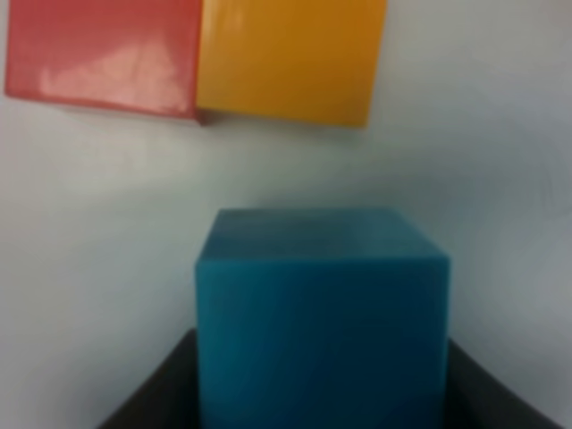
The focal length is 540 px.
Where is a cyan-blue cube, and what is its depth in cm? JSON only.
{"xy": [322, 313], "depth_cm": 8.9}
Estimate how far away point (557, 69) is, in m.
0.164
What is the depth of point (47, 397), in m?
0.090
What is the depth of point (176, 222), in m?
0.157
